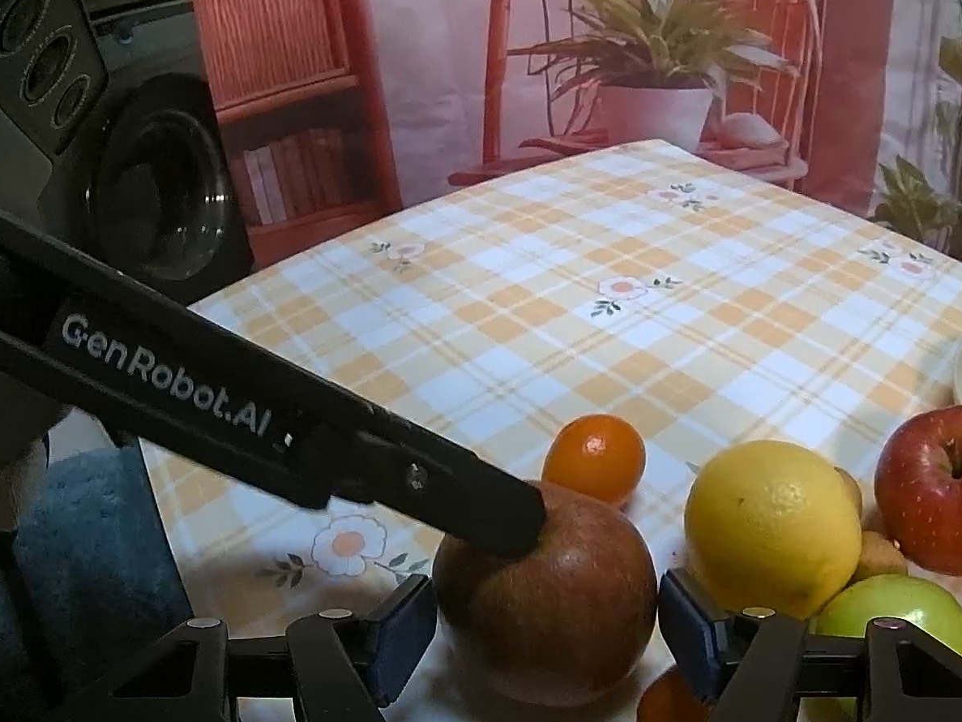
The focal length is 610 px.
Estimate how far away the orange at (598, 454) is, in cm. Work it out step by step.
True size ≈ 3.4 cm
Edges: (555, 439), (643, 471)
Apparent size = √((643 - 555)² + (471 - 439)²) = 94 px
Depth = focal length · true size / apparent size = 610 · 3.4 / 94 = 22.1 cm
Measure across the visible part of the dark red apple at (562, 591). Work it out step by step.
True size ≈ 5.2 cm
Edges: (456, 656), (644, 543)
Apparent size = √((644 - 456)² + (656 - 543)²) = 219 px
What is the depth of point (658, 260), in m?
0.387
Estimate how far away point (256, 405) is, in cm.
8.1
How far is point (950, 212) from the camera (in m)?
0.733
